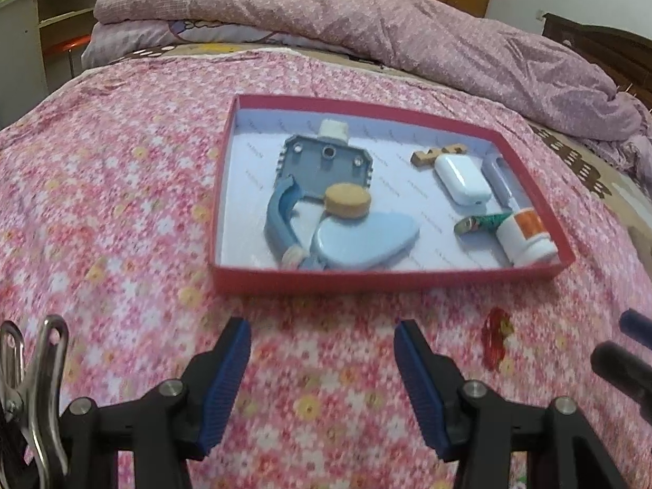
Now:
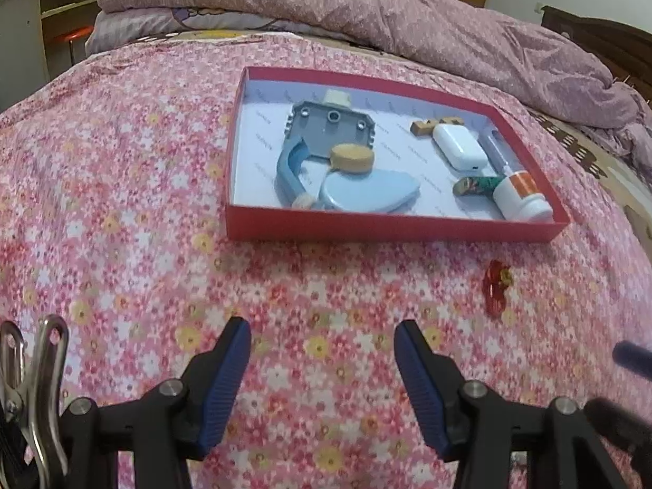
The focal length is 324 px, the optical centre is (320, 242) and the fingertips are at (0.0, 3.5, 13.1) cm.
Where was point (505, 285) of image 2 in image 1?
[505, 334]
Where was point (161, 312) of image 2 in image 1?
[149, 370]
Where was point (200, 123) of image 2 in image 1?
[188, 159]
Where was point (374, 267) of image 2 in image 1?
[368, 321]
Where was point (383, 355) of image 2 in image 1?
[374, 415]
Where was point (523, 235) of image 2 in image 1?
[526, 277]
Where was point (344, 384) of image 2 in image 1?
[335, 445]
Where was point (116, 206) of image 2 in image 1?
[102, 252]
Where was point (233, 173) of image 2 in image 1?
[221, 220]
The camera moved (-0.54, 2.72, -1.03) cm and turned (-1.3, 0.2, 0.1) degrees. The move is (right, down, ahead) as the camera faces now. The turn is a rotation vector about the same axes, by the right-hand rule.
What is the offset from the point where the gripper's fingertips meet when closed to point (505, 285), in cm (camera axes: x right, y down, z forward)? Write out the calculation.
Same point in image 1: (505, 334)
Lens distortion: too large to triangulate
Depth by eye ≈ 19.4 cm
Right of the camera ≈ 12.7 cm
Down from the camera ≈ 2.9 cm
Offset = (right, down, depth) − fingertips = (12.7, 2.9, 19.4) − (0.0, 3.5, 13.1) = (12.7, -0.6, 6.3) cm
Between the fingers? no
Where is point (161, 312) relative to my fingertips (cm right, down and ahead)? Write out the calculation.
Same point in image 1: (149, 370)
Lens distortion: too large to triangulate
Depth by eye ≈ 15.5 cm
Right of the camera ≈ -8.5 cm
Down from the camera ≈ 3.7 cm
Offset = (right, down, depth) − fingertips = (-8.5, 3.7, 15.5) − (0.0, 3.5, 13.1) = (-8.5, 0.2, 2.4) cm
Between the fingers? no
